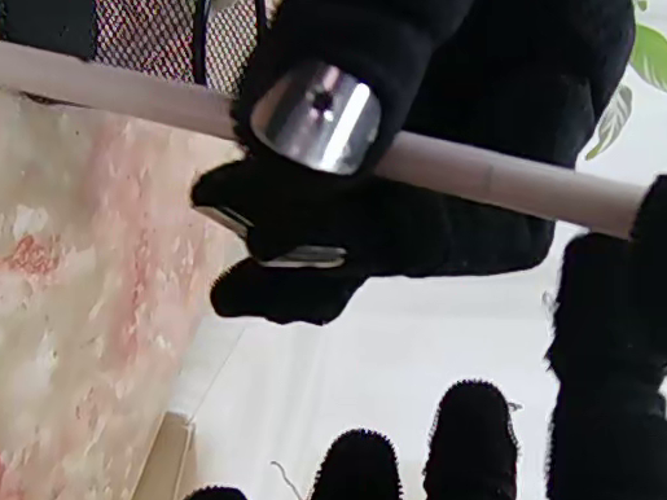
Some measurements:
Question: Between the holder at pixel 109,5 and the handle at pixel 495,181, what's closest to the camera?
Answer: the handle

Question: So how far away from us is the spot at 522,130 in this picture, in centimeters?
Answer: 14.7 cm

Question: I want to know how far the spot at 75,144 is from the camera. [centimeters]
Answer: 43.7 cm

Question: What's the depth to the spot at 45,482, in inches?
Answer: 17.9 in

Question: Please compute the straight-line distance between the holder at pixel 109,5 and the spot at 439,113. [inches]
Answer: 9.8 in

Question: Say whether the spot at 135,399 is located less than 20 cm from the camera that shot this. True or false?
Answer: false

